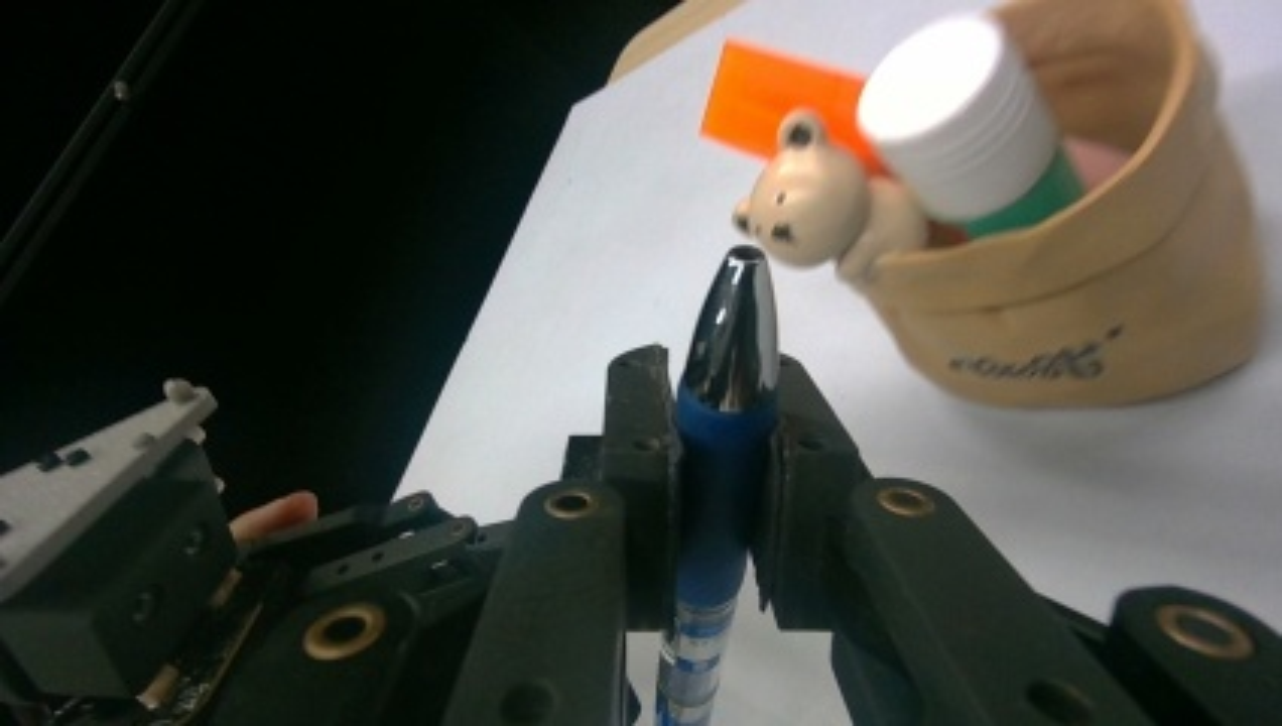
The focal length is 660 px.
[request] If the camera had to face the white-capped tube squarely, which way would it rotate, left or right?
[reply] right
[request] If this photo were rotated a quarter turn anticlockwise, which part would the white-capped tube end up in, top or bottom?
[reply] top
